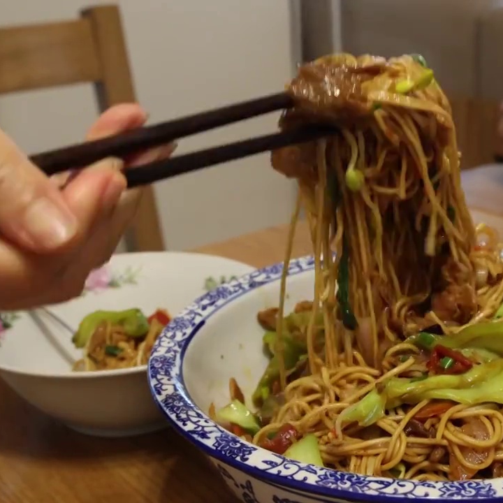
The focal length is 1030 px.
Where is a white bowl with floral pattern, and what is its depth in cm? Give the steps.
Position in the image: (55, 355)
Opposite edges: (10, 384), (244, 264)
Size in the image = sqrt((244 - 10)**2 + (384 - 264)**2) = 263 px
Physical size ~ 16.1 cm
Distance = focal length * physical size / size in the image = 1030 * 16.1 / 263 = 63.1 cm
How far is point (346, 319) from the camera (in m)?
0.578
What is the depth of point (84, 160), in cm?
46.8
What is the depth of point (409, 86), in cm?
53.6
